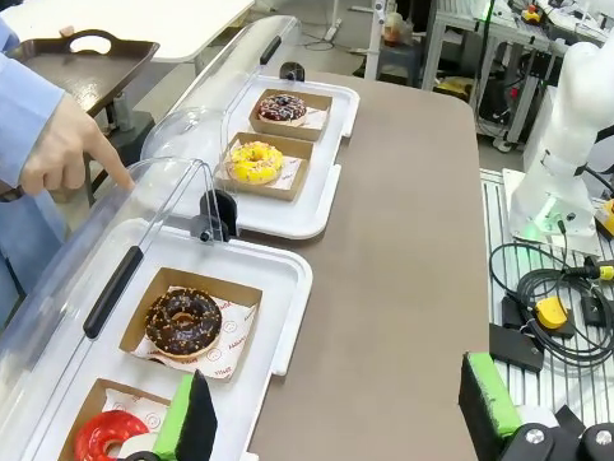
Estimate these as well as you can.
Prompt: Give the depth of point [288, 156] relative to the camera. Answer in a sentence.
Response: In camera coordinates, point [288, 156] has a depth of 80.7cm.

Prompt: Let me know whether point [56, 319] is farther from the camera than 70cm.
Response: No.

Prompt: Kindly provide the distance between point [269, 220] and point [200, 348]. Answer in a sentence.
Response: The actual distance between point [269, 220] and point [200, 348] is close to 23.6cm.

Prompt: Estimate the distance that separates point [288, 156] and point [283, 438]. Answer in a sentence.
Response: Point [283, 438] lies at a distance from point [288, 156] of about 49.1cm.

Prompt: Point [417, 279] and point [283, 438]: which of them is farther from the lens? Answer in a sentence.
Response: As for point [417, 279] and point [283, 438], the farther away is point [417, 279].

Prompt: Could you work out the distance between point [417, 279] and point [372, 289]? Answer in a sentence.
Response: Point [417, 279] and point [372, 289] sit about 7.0cm from each other.

